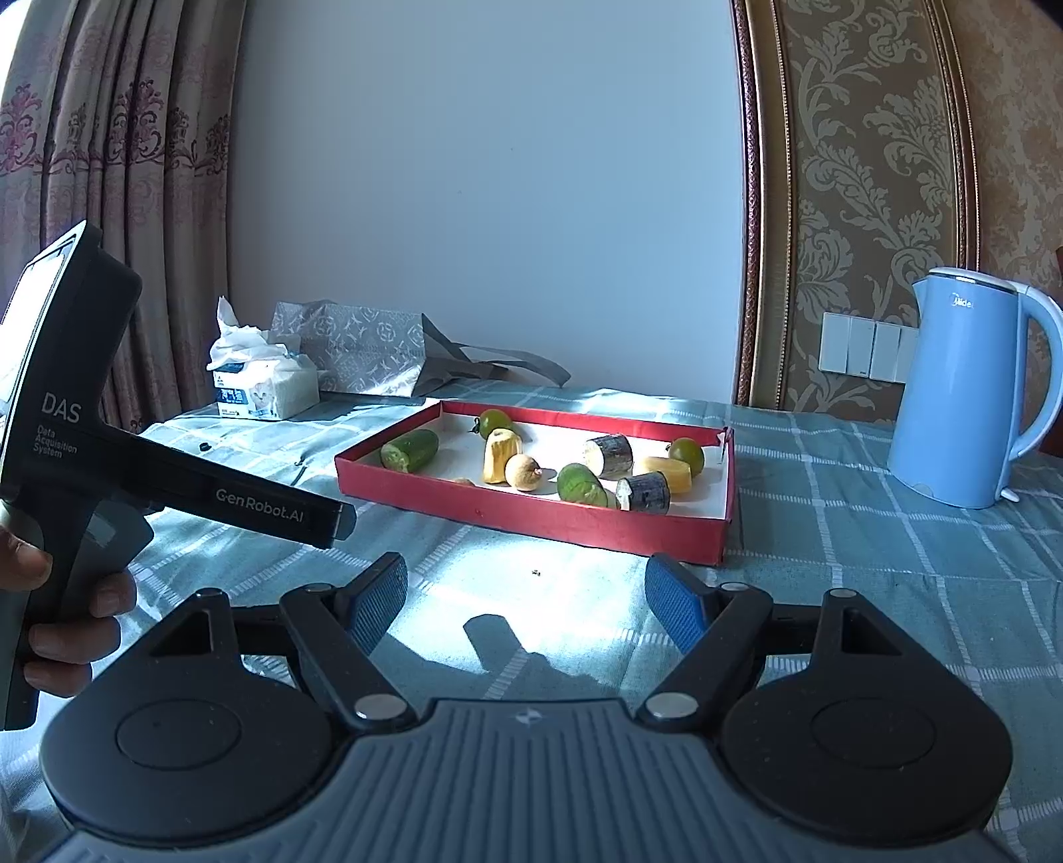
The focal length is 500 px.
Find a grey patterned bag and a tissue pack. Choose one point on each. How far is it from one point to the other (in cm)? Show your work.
Grey patterned bag: at (367, 352), depth ≈ 67.2 cm
Tissue pack: at (278, 388), depth ≈ 58.4 cm
Difference across the image ≈ 11.1 cm
Depth difference = 67.2 − 58.4 = 8.8 cm
Total distance = √(difference across the image² + depth difference²) = √(11.1² + 8.8²) = 14.2 cm
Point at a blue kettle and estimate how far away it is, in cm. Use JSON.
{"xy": [954, 433], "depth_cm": 35.4}
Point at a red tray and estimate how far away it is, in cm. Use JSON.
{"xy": [688, 538], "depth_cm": 30.3}
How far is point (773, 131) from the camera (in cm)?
55.8
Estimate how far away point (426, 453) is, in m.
0.456
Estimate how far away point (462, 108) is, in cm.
80.1
